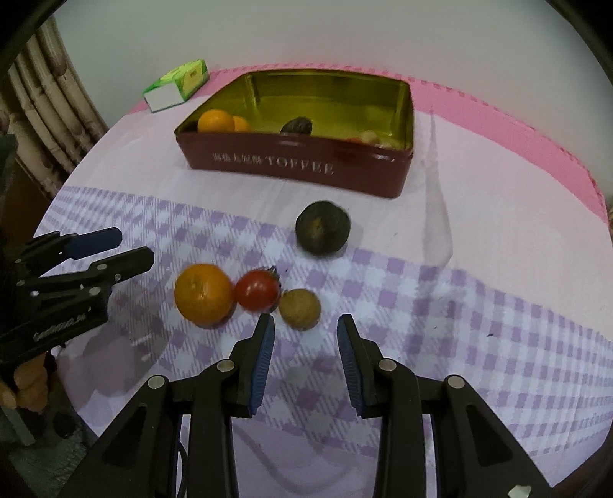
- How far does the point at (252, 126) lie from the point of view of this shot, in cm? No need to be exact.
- Roughly 26 centimeters from the viewpoint.
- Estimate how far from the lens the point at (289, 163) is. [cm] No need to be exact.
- Close to 19 centimeters.
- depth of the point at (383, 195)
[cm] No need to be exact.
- 19 centimeters or so.
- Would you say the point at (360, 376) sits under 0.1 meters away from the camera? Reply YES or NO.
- YES.
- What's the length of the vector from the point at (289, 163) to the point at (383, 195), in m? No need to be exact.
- Around 0.09 meters.
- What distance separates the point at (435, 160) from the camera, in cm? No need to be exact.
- About 21 centimeters.
